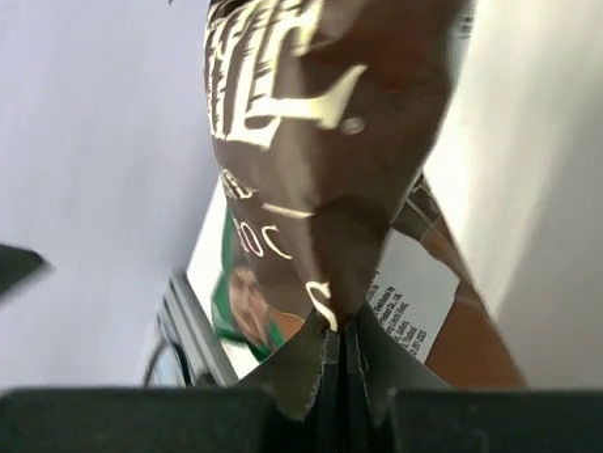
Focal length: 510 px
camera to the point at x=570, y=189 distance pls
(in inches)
About 9.6 inches.
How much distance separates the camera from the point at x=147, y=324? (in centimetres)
About 76.0 centimetres.
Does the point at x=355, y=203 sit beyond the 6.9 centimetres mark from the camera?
Yes.
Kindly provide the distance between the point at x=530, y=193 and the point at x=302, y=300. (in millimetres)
About 181 millimetres.
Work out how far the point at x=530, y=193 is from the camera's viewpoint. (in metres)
About 0.263 metres.
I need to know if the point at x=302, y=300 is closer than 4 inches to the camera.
No.
